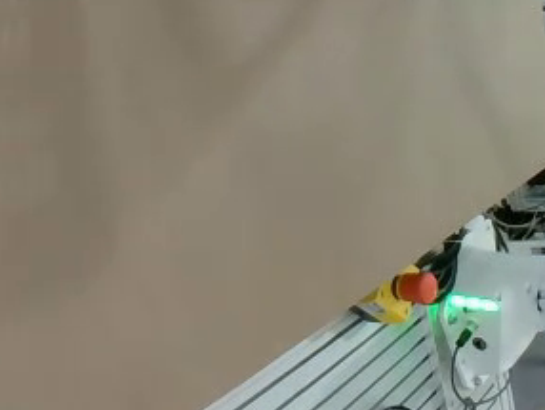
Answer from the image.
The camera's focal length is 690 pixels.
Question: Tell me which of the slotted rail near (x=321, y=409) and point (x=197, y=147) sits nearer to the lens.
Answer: Point (x=197, y=147).

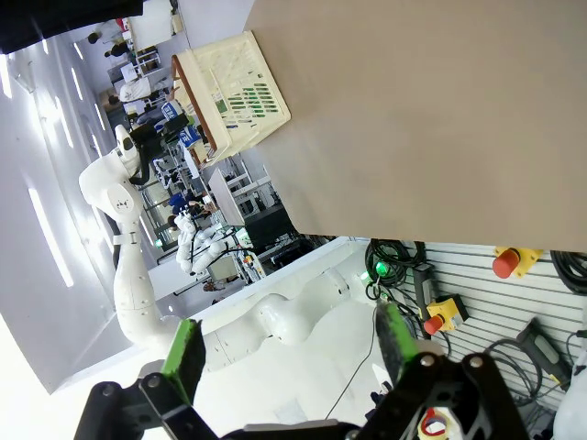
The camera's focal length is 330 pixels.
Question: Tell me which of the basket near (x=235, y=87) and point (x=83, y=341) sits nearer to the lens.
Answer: The basket near (x=235, y=87).

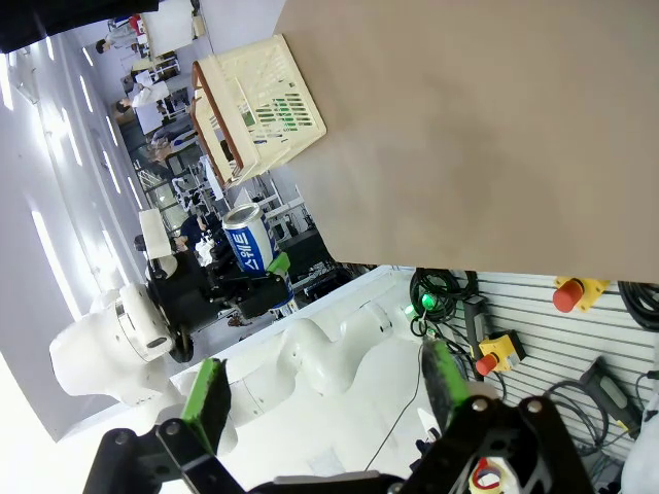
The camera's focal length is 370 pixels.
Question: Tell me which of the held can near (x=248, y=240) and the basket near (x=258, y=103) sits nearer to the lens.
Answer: The held can.

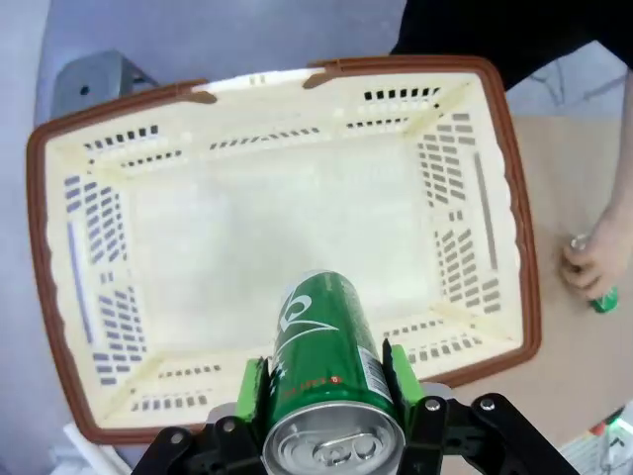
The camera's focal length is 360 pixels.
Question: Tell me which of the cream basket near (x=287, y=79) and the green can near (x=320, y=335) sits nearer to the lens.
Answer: The green can.

